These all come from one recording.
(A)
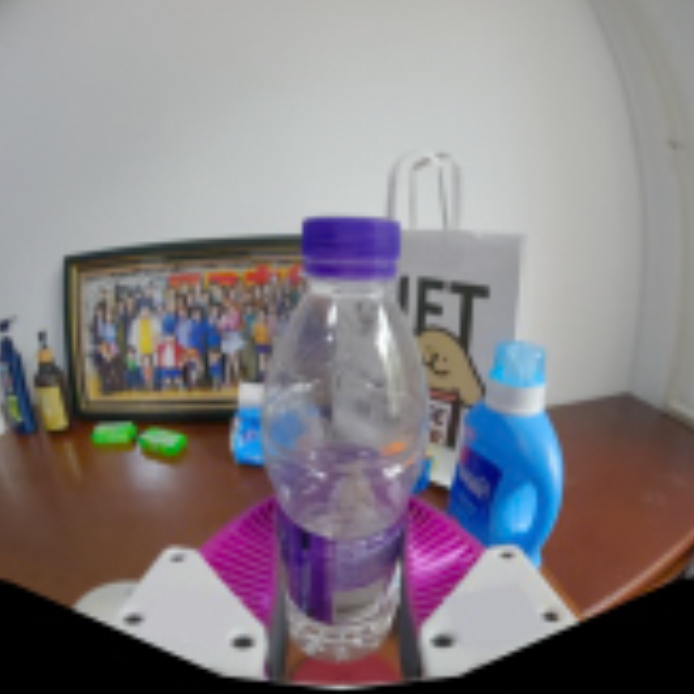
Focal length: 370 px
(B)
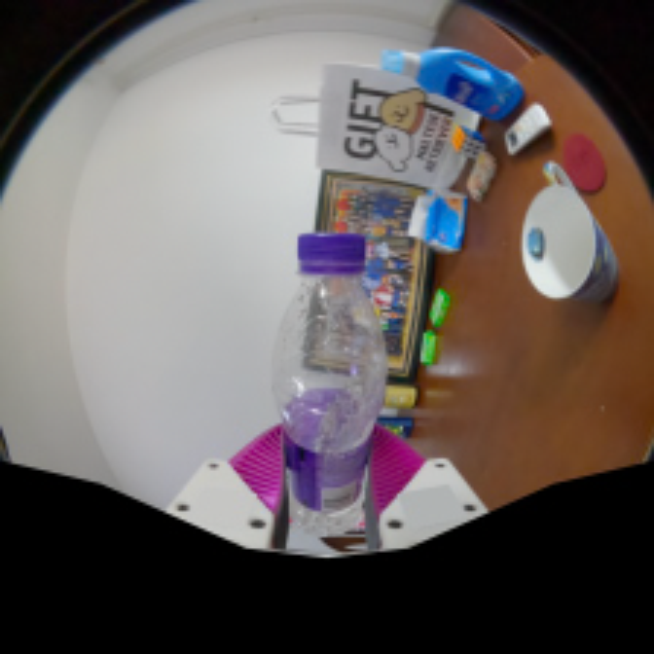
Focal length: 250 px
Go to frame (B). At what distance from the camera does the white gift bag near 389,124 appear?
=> Approx. 15.6 in.
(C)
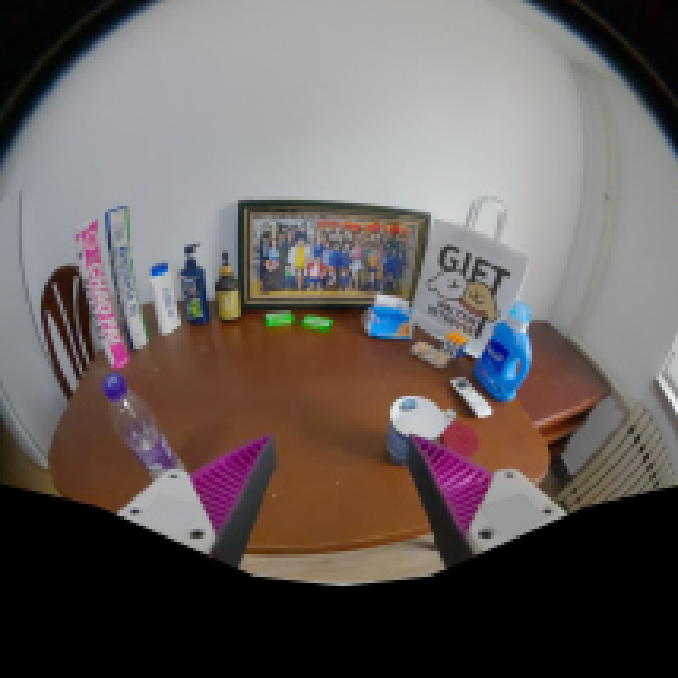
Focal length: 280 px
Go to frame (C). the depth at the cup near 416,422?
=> Approx. 17.2 in.
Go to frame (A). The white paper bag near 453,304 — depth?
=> Approx. 17.2 in.
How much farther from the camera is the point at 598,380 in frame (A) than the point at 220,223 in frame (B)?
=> 7.2 in.
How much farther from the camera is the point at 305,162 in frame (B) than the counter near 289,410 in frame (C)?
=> 5.3 in.
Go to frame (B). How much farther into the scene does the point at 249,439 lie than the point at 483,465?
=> Approx. 22.4 in.
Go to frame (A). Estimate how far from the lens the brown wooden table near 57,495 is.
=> Approx. 15.2 in.
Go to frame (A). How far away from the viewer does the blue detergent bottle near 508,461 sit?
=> Approx. 11.7 in.
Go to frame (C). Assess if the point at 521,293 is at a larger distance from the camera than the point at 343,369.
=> Yep.
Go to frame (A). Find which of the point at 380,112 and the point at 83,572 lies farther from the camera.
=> The point at 380,112.
